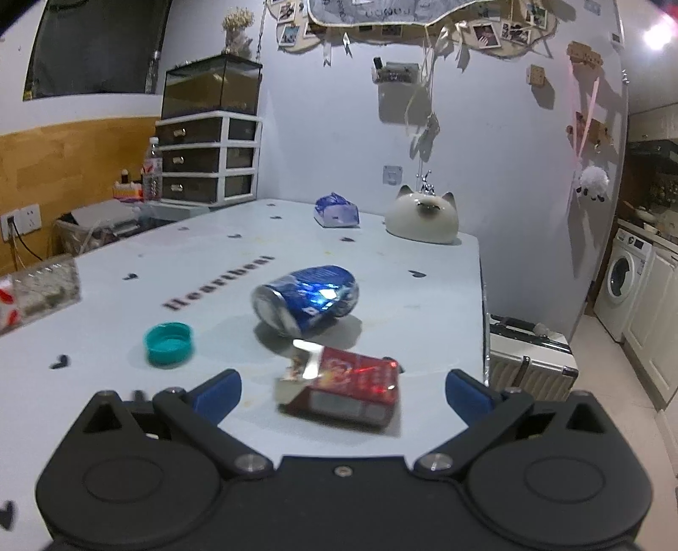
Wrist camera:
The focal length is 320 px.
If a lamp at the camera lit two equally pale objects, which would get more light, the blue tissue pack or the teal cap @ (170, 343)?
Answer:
the teal cap
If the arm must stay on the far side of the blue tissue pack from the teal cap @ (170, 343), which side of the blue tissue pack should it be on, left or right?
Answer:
right
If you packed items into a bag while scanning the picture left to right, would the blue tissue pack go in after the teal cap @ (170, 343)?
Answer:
yes
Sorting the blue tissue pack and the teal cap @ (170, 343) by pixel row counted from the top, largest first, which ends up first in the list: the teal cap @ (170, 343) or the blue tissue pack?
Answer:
the teal cap
